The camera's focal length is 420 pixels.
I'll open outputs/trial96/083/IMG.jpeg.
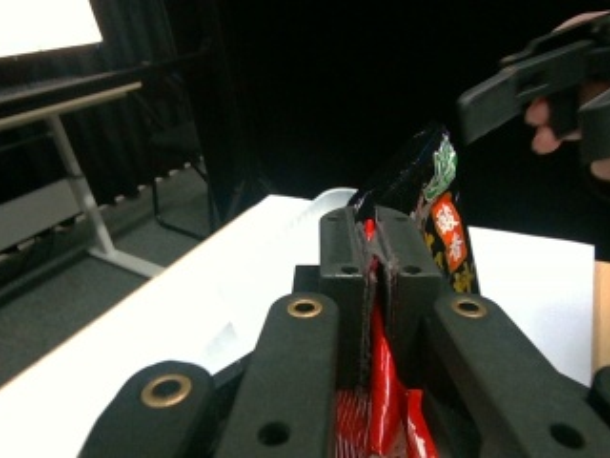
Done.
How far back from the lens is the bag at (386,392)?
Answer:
Maybe 7.4 centimetres.
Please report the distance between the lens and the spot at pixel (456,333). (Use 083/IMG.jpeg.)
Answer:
6.2 centimetres from the camera.
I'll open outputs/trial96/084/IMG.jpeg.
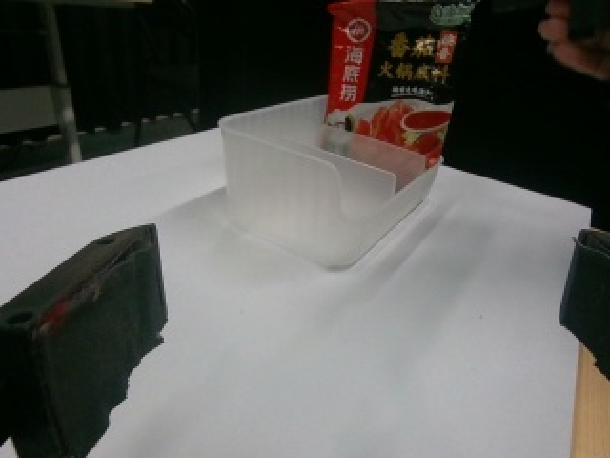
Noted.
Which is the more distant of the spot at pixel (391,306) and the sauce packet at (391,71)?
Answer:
The sauce packet at (391,71) is the more distant one.
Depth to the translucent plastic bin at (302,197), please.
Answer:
About 31.8 centimetres.
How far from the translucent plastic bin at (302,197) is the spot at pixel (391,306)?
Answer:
I'd say 10.6 centimetres.
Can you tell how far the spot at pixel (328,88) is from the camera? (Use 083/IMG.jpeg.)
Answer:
That's 136.1 centimetres.
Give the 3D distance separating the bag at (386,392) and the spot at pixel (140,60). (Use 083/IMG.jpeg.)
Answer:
Close to 276.4 centimetres.
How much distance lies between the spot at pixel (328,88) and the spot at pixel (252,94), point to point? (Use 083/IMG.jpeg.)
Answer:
The distance is about 32.5 centimetres.
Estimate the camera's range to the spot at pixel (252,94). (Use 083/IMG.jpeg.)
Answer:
That's 153.7 centimetres.
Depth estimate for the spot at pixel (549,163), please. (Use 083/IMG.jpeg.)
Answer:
The spot at pixel (549,163) sits about 92.6 centimetres away.
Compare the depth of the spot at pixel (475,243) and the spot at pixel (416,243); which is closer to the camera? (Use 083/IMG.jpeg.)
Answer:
Looks like the spot at pixel (416,243).
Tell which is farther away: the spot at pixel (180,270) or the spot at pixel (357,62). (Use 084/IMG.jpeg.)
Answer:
The spot at pixel (357,62) sits farther back.
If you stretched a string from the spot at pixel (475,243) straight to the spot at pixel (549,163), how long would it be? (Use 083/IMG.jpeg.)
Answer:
About 53.5 centimetres.
